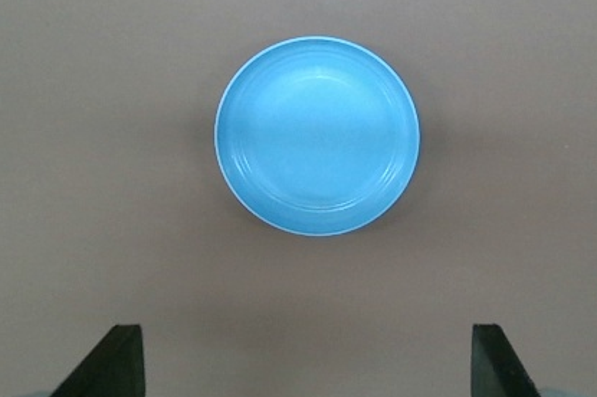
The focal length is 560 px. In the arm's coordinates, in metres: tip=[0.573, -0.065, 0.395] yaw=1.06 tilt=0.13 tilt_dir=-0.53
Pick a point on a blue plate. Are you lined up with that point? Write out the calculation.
Blue plate: pixel (315, 122)
Where the gripper would land: (334, 100)
Offset right in the picture ≈ -0.020 m
Offset up in the picture ≈ -0.022 m
Picture right, in the arm's axes = (cos(yaw), sin(yaw)) = (cos(1.06), sin(1.06)) = (0.489, 0.872)
Picture up, in the arm's axes = (-sin(yaw), cos(yaw)) = (-0.872, 0.489)
Move = offset right · picture right + offset up · picture up = -0.020 · (0.489, 0.872) + (-0.022) · (-0.872, 0.489) = (0.009, -0.028) m
New position = tip + move = (0.573, -0.065) + (0.009, -0.028) = (0.582, -0.093) m
Distance to move = √(0.009² + (-0.028)²) = 0.029 m
Lined up (within 0.02 m)? 0.029 ≥ 0.02, so no
